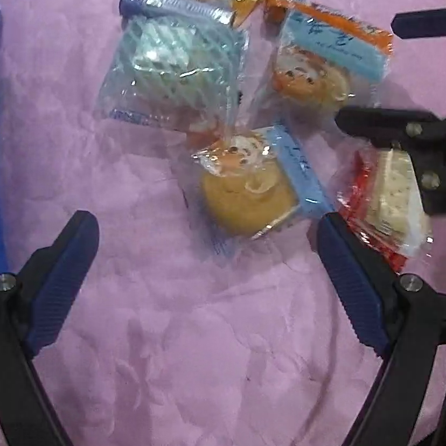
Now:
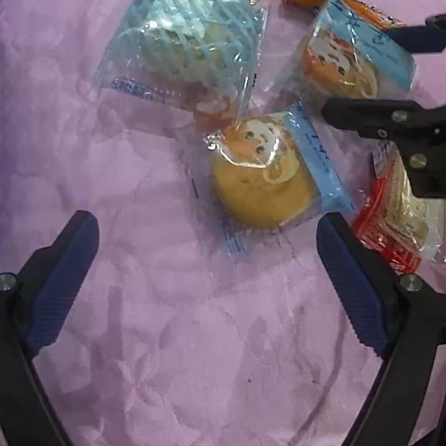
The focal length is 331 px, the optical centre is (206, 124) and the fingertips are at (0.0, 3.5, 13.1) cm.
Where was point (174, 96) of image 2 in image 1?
[168, 120]
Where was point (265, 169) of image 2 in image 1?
[247, 180]
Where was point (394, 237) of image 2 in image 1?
[374, 236]
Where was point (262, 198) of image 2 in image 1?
[246, 207]
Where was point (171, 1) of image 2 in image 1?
[156, 34]
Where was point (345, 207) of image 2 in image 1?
[326, 211]
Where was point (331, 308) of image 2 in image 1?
[323, 308]
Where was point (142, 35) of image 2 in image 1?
[132, 68]
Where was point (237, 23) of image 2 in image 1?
[218, 48]
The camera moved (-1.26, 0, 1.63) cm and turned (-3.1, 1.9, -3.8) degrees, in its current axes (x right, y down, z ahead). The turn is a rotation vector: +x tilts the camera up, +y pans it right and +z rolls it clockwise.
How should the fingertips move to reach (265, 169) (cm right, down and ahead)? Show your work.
In image 1: (247, 180)
Lens distortion: small
Without the rotation = (247, 180) rotated by (3.1, -1.9, 3.8) degrees = (232, 164)
Disparity in x = 232 - 265 = -33 px
Pixels from centre = 232 - 206 = 26 px
Depth = (focal length · move right - pixels from centre · move ahead) / disparity = (331 · (-1.26) - 26 · 1.63) / (-33) = (-417.06 - 42.38) / (-33) = -459.44 / (-33) = 13.9 cm
Right of the camera = (x - centre x) · depth / focal length = (265 - 206) · 13.9 / 331 = 2.5 cm
Down from the camera = (y - centre y) · depth / focal length = (169 - 124) · 13.9 / 331 = 1.9 cm
From the fingertips = (right, down, depth) - fingertips = (2.5, 1.9, 13.9) - (0.0, 3.5, 13.1) = (2.5, -1.6, 0.8) cm
Would closing now pinch that exact spot? maybe
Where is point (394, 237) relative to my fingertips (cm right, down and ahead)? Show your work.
In image 1: (374, 236)
Lens distortion: too large to triangulate
Depth by eye ≈ 13.9 cm
Right of the camera ≈ 9.4 cm
Down from the camera ≈ 5.7 cm
From the fingertips = (right, down, depth) - fingertips = (9.4, 5.7, 13.9) - (0.0, 3.5, 13.1) = (9.4, 2.2, 0.8) cm
Would closing now pinch that exact spot? no
